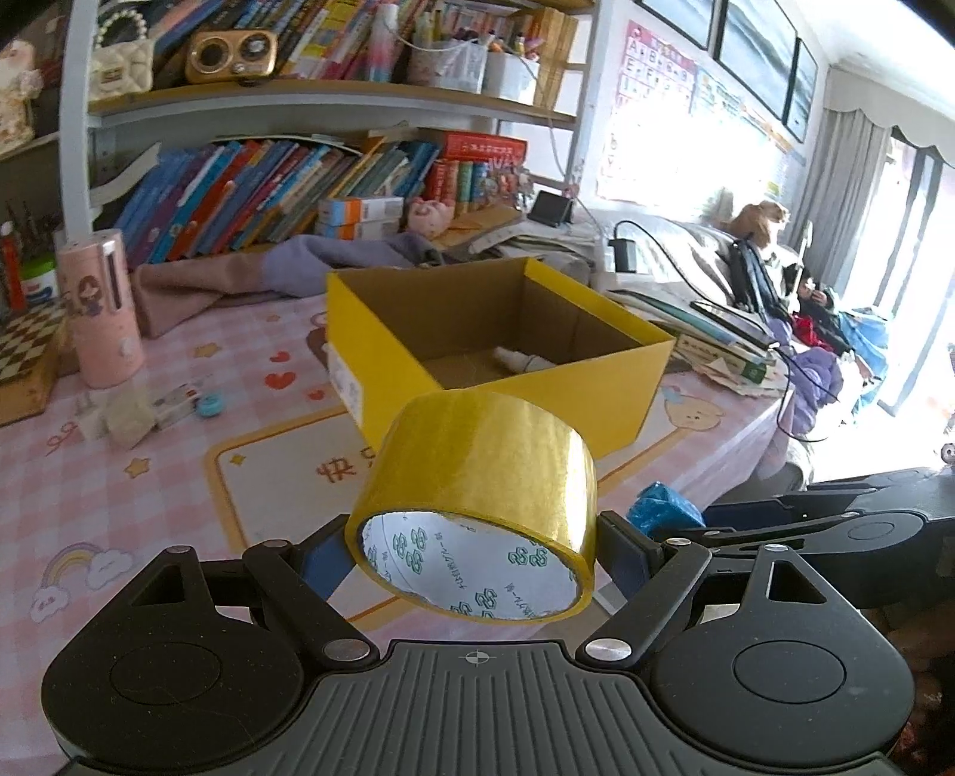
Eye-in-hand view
To get the pink cylinder at <120, 359> out of the picture by the shortest sideways route, do I slide it left or right?
1) right 2) left
-> 2)
In a left-right flipped copy of this picture, which side would the yellow tape roll be on relative to the pink cylinder at <120, 359>, right or left?
1) right 2) left
-> 2)
If y grows downward from the top of the photo, does the yellow tape roll have a bigger y than the pink cylinder at <120, 359>?
1) no 2) yes
-> 2)
Which wording, farther from or closer to, turns 'the yellow tape roll is ___ the lens than the pink cylinder at <120, 359>' into a correct statement?
1) closer to 2) farther from
-> 1)
